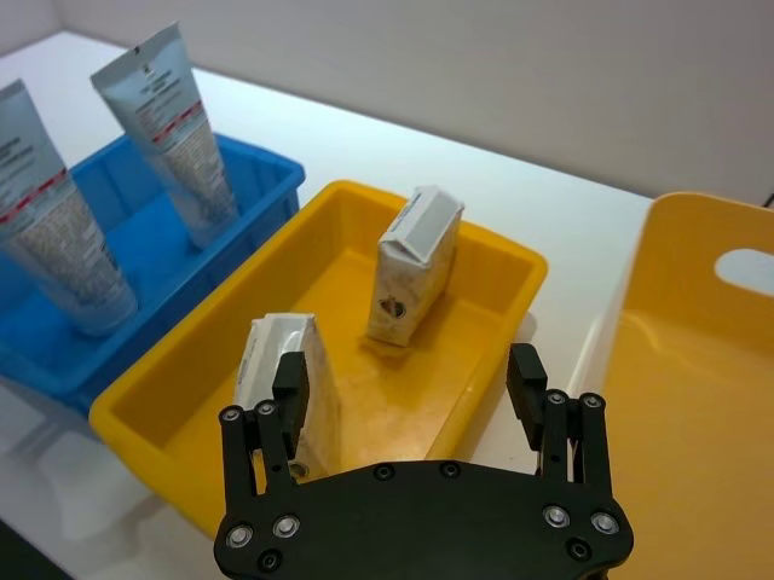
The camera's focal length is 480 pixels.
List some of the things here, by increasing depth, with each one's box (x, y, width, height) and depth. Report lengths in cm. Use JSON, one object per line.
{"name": "blue-gray squeeze tube", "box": [0, 81, 138, 254], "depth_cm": 28.9}
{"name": "yellow plastic bin", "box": [89, 181, 458, 355], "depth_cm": 29.1}
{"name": "blue-gray squeeze tube", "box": [92, 24, 146, 224], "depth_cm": 30.9}
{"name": "yellow plastic bin", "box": [605, 193, 169, 387], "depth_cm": 34.0}
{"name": "blue plastic bin", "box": [0, 137, 305, 277], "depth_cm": 35.8}

